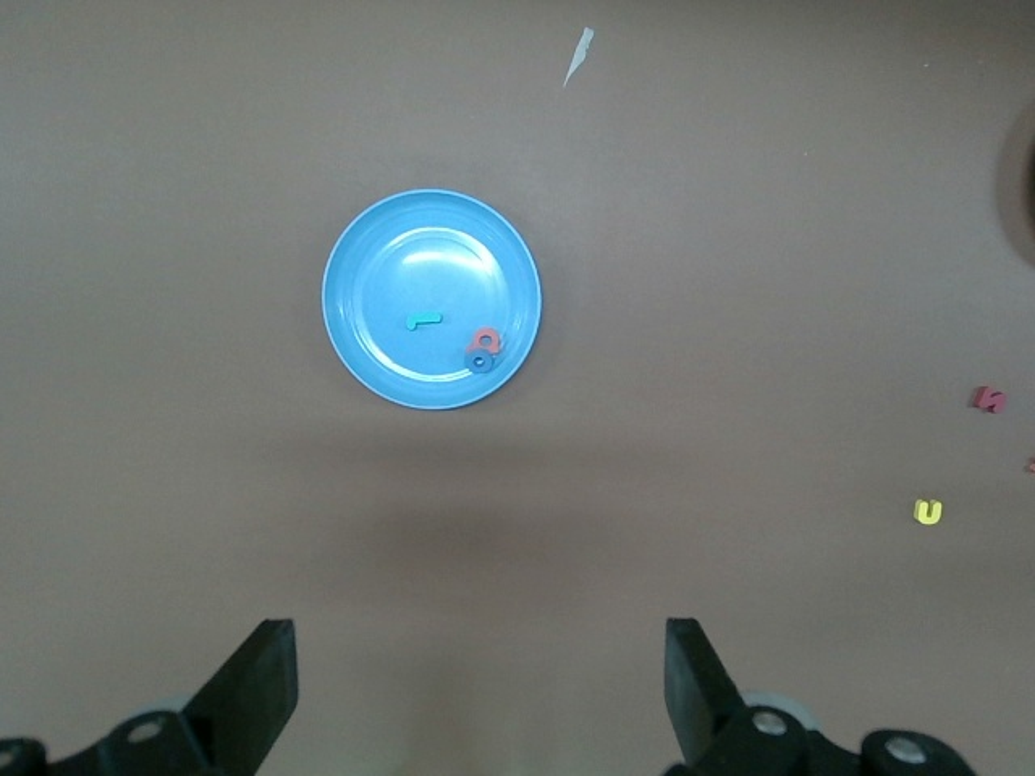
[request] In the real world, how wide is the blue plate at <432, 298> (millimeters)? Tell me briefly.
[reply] The breadth of the blue plate at <432, 298> is about 196 mm.
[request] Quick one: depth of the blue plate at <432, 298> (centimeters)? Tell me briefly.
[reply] Seen from the camera, the blue plate at <432, 298> lies at a depth of 58.3 cm.
